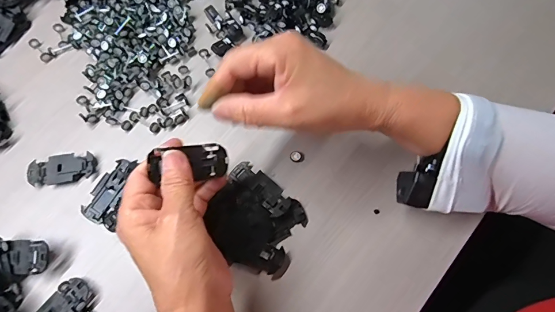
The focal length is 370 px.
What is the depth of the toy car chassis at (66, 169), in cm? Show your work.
Endpoints: (26, 174), (97, 164)
Real span ≈ 7.3 cm
Span in the image = sqrt((97 - 26)^2 + (174 - 164)^2) = 72 px
Depth = focal length * real span / span in the image = 370 * 7.3 / 72 = 37.5 cm
